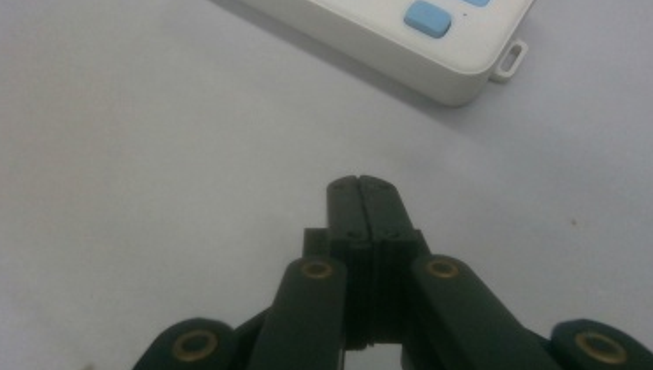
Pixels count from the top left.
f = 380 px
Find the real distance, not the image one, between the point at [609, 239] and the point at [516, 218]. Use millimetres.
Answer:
37 millimetres
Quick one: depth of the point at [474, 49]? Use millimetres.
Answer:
151 millimetres
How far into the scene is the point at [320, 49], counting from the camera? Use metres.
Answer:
0.190 metres
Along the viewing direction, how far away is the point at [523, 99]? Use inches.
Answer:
6.8 inches
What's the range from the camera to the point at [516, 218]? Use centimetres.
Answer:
16.0 centimetres
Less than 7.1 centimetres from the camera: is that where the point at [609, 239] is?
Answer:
Nope
